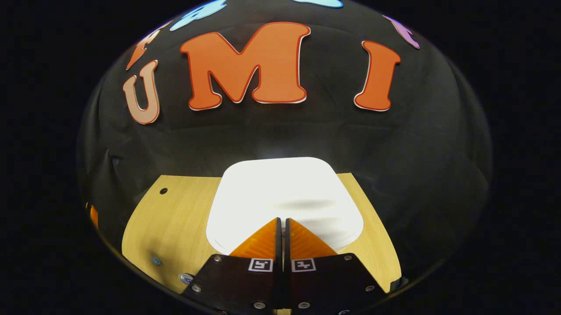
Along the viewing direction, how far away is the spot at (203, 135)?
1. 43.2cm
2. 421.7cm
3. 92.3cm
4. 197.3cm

1

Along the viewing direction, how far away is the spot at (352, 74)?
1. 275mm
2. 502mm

1

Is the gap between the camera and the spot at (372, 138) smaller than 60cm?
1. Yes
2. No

1

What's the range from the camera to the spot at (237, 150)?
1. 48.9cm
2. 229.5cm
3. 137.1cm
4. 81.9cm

1

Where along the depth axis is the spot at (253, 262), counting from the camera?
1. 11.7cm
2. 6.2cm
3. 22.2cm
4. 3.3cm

2

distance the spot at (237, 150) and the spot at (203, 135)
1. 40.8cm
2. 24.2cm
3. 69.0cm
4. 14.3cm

4

